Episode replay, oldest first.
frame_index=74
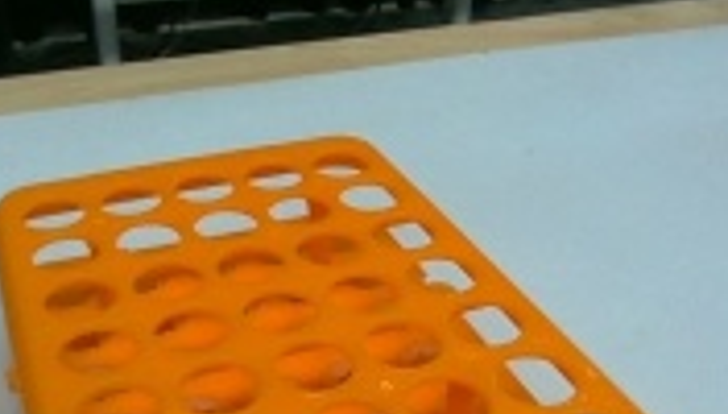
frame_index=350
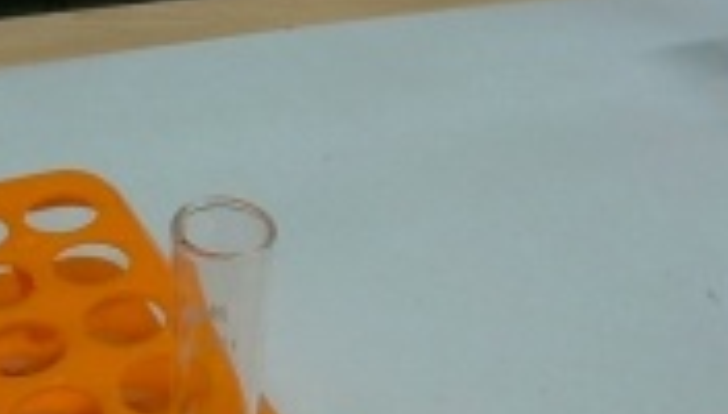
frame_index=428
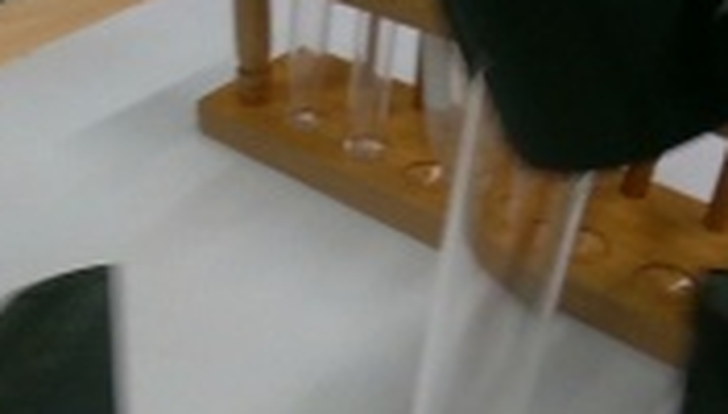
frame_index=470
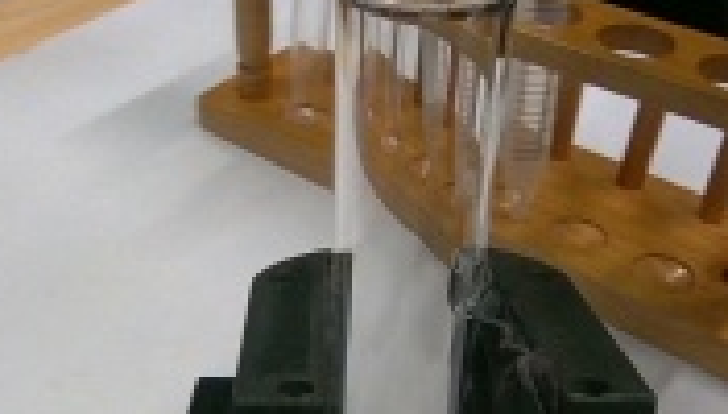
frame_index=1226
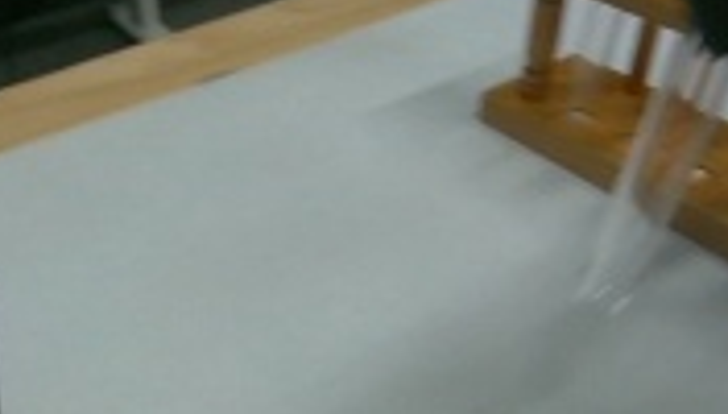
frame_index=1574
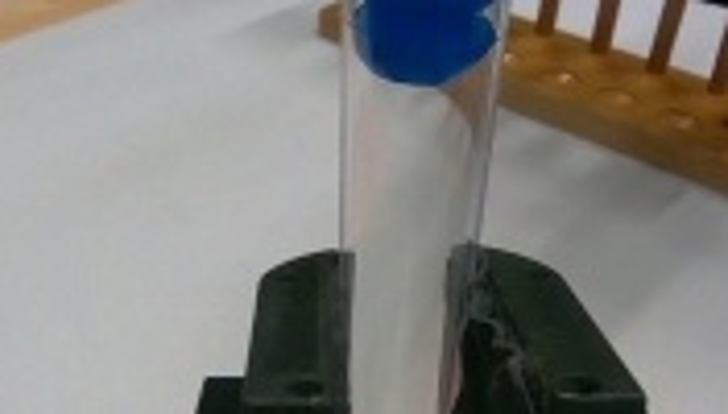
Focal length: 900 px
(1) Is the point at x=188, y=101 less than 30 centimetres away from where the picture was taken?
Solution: Nope
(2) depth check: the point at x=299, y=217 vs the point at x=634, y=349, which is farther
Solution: The point at x=299, y=217
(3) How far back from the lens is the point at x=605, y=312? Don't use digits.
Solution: Thirty-two centimetres
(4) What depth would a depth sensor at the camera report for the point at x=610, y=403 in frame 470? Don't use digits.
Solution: Seven centimetres
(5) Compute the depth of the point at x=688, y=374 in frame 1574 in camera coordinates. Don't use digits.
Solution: Twenty-nine centimetres
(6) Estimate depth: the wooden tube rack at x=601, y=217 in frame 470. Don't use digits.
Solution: Thirty-two centimetres
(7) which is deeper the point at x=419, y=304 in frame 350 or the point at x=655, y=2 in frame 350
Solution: The point at x=655, y=2 in frame 350
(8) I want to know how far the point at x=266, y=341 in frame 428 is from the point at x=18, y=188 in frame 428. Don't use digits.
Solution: Thirteen centimetres
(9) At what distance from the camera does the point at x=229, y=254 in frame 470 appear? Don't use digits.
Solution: Thirty-one centimetres
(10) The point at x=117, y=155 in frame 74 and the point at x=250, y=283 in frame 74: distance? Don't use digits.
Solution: Eighteen centimetres
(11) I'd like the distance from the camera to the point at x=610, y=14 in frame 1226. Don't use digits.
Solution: Fifty-four centimetres
